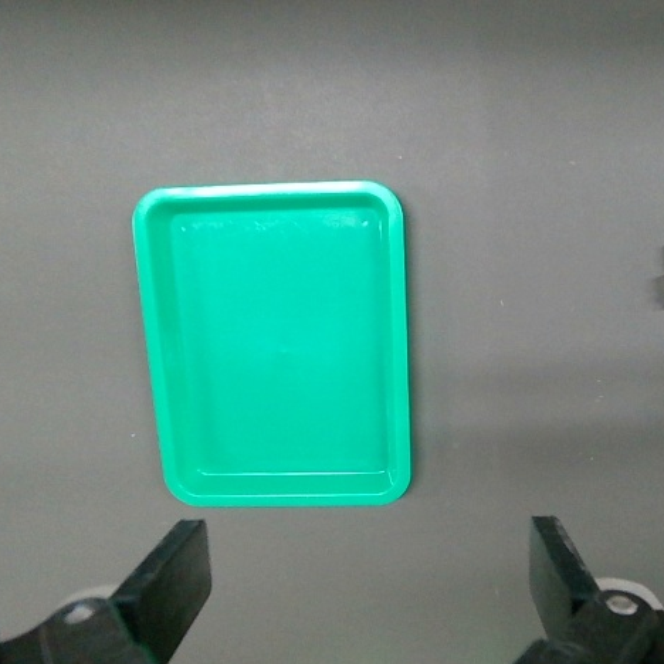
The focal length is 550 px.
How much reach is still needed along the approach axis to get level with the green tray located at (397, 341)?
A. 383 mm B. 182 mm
A. 383 mm
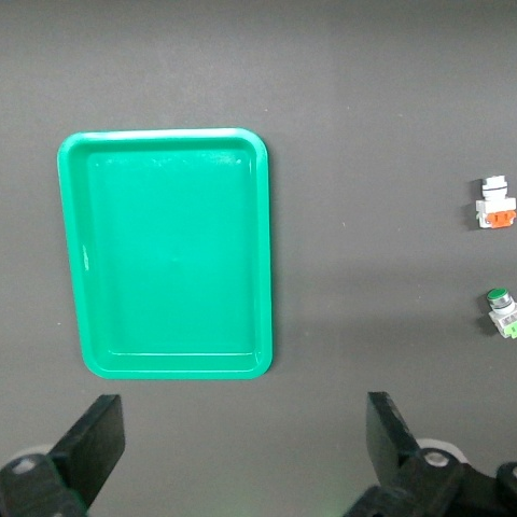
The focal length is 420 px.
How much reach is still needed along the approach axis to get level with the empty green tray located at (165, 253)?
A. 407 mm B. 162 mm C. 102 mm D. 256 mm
A. 407 mm
